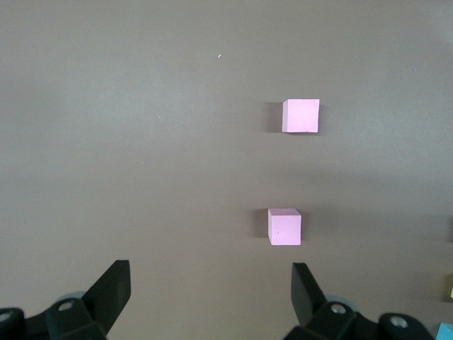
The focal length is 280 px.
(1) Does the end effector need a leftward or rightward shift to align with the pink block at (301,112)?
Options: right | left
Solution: right
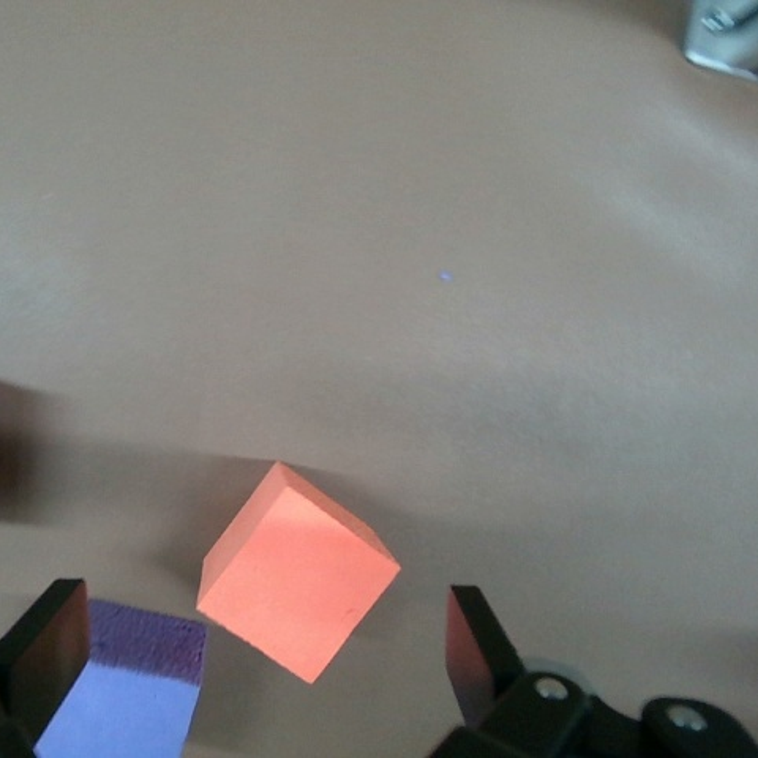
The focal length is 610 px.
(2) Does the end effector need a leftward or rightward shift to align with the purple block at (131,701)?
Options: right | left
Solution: left
